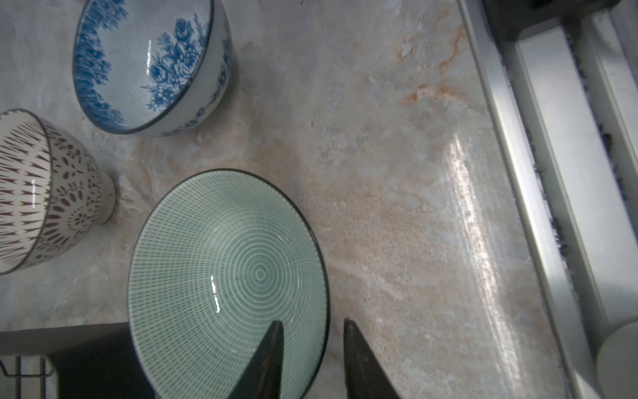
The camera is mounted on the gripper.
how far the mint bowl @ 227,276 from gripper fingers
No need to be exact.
roughly 9 centimetres
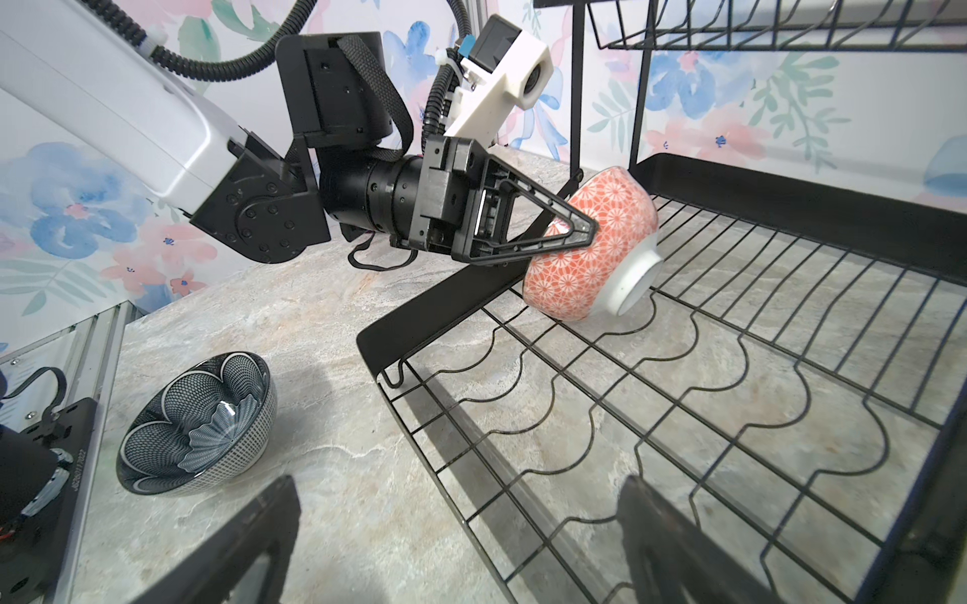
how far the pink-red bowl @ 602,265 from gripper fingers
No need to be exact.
roughly 17 centimetres
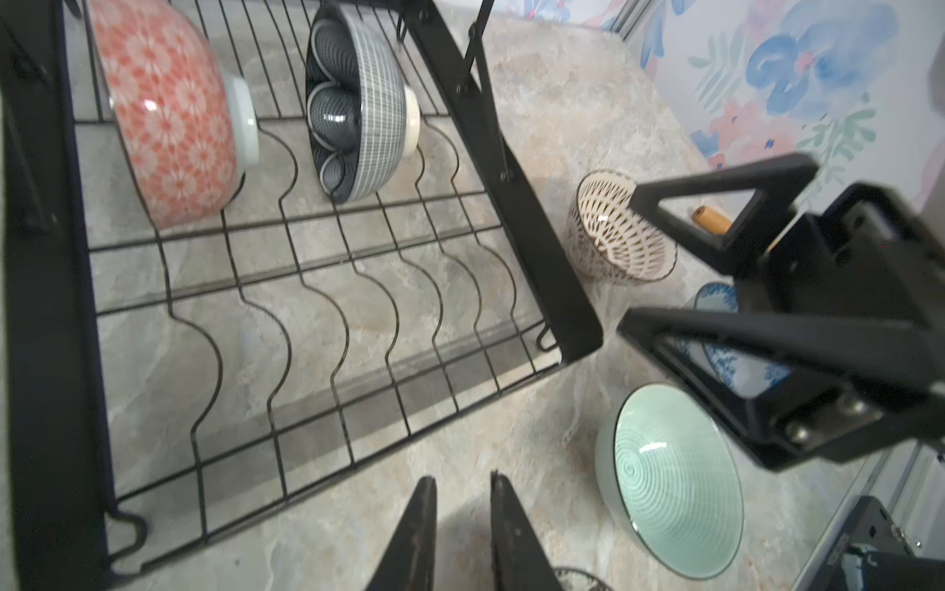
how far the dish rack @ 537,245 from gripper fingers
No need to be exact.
roughly 21 centimetres
